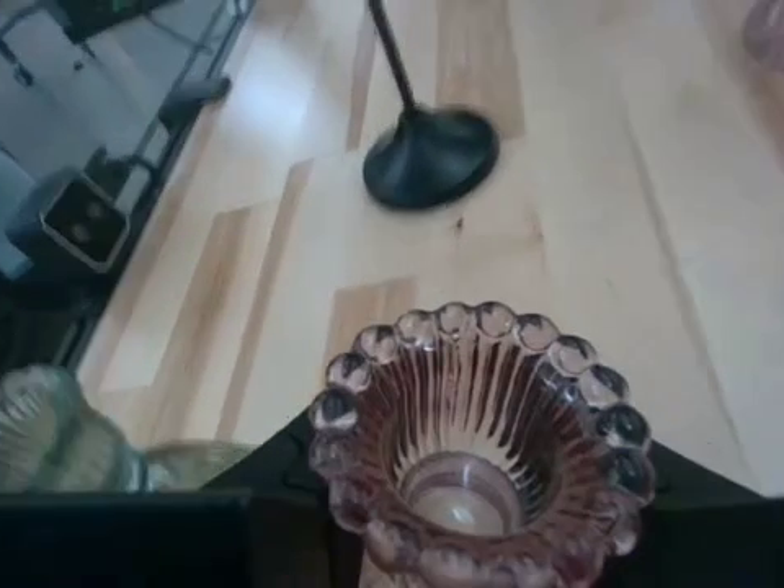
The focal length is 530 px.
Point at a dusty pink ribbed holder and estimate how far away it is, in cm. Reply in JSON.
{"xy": [479, 449], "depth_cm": 9.0}
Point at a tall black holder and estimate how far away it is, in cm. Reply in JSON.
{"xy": [432, 157], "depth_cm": 24.4}
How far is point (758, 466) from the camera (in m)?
0.140
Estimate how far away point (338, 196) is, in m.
0.274
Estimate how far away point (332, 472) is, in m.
0.063
